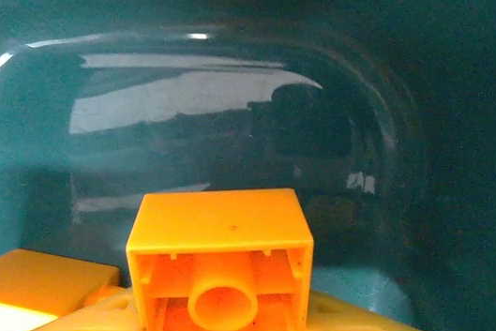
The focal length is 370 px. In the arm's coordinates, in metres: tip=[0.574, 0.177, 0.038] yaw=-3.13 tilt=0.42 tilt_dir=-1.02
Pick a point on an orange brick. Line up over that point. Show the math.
Orange brick: at (220, 240)
Spot straight below the gripper: (225, 308)
Error right in the picture: about 0.005 m
Error up in the picture: about 0.026 m
Picture right, in the arm's axes = (cos(yaw), sin(yaw)) = (cos(-3.13), sin(-3.13)) = (-1.000, -0.012)
Picture up, in the arm's axes = (-sin(yaw), cos(yaw)) = (0.012, -1.000)
Move = error right * picture right + error up * picture up = 0.005 * (-1.000, -0.012) + 0.026 * (0.012, -1.000) = (-0.005, -0.026) m
Goal = tip + move = (0.574, 0.177) + (-0.005, -0.026) = (0.569, 0.151) m
Distance to move = sqrt((-0.005)^2 + (-0.026)^2) = 0.026 m
Lined up to begin with (within 0.02 m)? 0.026 >= 0.02, so no
